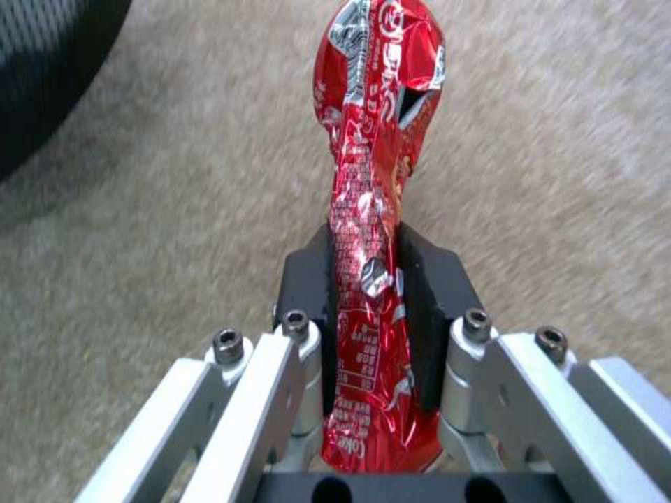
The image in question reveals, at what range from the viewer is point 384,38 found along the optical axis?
0.121 metres

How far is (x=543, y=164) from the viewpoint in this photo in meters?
0.164

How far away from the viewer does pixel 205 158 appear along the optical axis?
17.7cm

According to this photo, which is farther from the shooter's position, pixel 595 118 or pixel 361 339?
pixel 595 118

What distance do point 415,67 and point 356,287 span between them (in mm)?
64

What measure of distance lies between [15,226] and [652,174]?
1.034 feet

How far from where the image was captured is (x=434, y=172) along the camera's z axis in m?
0.166

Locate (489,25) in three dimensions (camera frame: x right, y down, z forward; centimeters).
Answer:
(9.1, -10.0, 19.6)

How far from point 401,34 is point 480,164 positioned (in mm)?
70

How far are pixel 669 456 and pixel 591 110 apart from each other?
0.163m

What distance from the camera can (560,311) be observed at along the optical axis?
14.0cm

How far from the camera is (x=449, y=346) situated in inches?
3.25

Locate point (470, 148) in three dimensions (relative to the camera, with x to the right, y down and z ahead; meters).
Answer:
(0.068, -0.039, 0.169)

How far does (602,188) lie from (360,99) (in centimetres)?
12.4

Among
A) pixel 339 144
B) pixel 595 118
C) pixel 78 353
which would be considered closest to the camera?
pixel 339 144

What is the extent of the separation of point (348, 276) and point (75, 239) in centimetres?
14.5

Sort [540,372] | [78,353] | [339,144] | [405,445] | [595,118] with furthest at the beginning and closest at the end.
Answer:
[595,118] → [78,353] → [339,144] → [405,445] → [540,372]

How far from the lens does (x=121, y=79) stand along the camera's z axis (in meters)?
0.201

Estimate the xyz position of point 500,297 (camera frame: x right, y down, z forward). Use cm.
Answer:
(7.0, 1.5, 14.3)

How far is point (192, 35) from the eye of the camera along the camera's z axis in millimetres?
210

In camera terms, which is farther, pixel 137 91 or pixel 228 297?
pixel 137 91

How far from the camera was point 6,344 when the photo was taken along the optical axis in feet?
0.491

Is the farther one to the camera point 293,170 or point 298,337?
point 293,170
